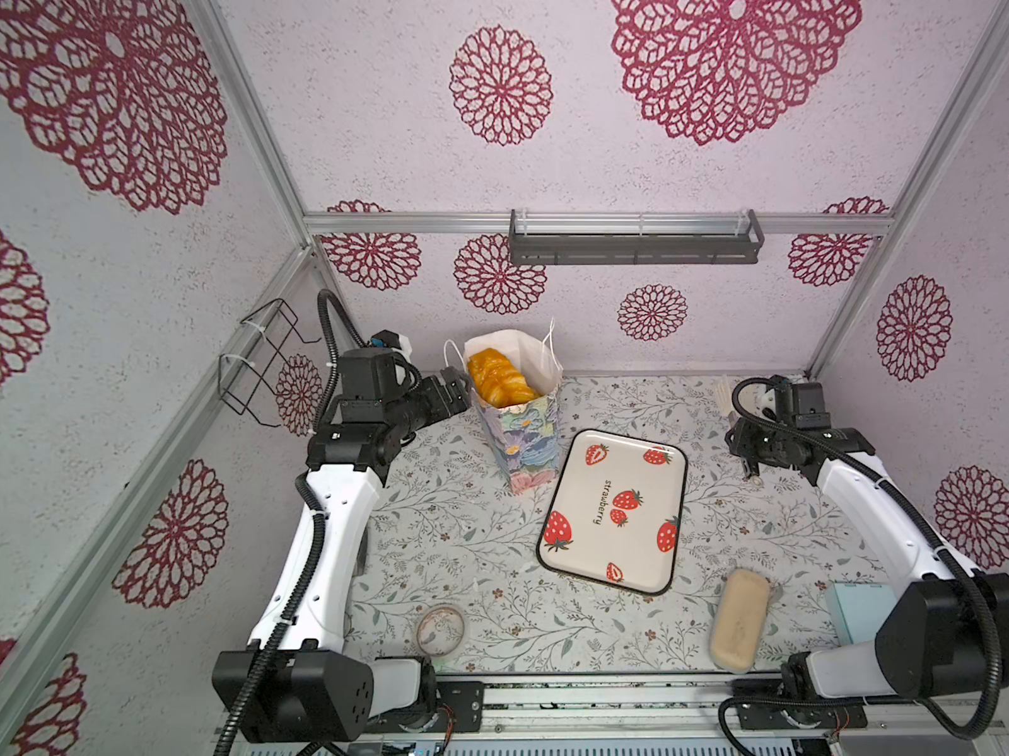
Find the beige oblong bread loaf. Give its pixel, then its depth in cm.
(743, 602), 83.8 cm
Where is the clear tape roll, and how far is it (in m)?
(443, 626), 0.843 m
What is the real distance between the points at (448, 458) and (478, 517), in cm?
17.7
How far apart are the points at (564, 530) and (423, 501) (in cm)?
31.2
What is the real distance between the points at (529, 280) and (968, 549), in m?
0.990
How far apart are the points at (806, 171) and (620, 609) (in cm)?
89.2
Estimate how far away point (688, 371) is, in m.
1.278
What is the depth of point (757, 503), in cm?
100.5
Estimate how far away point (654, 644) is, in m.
0.822
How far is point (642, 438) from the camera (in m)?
1.113
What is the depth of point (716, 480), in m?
1.041
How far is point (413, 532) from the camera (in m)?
0.960
